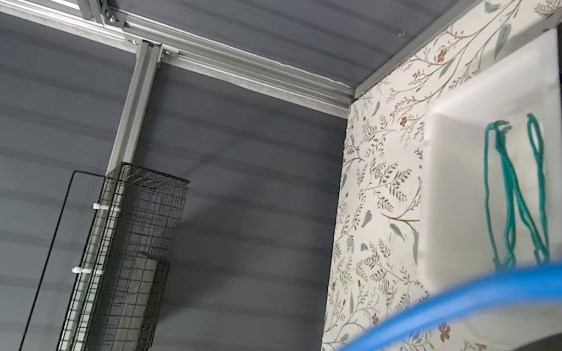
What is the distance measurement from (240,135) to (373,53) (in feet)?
0.887

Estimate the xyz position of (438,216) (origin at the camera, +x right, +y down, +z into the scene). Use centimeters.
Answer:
(12.8, 3.1, 29.5)

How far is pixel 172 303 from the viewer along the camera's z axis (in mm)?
609

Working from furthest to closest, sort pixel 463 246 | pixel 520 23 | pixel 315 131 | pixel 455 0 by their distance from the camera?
pixel 315 131
pixel 455 0
pixel 520 23
pixel 463 246

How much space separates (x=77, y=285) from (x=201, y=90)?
352 millimetres

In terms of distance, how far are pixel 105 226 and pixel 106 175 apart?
7.4cm

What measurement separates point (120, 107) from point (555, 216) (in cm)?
61.8

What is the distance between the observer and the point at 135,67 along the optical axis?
0.635 meters

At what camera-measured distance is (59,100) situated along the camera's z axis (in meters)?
0.609

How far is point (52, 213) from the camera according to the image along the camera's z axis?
58.1 centimetres

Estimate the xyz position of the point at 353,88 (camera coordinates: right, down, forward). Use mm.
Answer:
(146, -165, 737)

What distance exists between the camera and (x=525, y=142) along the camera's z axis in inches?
9.54

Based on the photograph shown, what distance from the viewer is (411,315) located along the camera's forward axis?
0.181 feet

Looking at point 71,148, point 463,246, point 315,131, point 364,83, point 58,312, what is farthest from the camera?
point 315,131

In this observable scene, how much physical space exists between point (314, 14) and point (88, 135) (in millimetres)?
400

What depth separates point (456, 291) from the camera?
0.162 ft

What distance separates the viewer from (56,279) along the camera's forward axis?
56.7cm

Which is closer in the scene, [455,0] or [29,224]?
[455,0]

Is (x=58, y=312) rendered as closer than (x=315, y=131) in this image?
Yes

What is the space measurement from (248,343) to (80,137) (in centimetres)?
42.0

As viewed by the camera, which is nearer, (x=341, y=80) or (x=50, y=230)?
(x=50, y=230)

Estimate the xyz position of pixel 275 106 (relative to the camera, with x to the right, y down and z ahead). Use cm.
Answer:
(-1.0, -12.5, 71.4)

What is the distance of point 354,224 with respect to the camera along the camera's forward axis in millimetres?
578
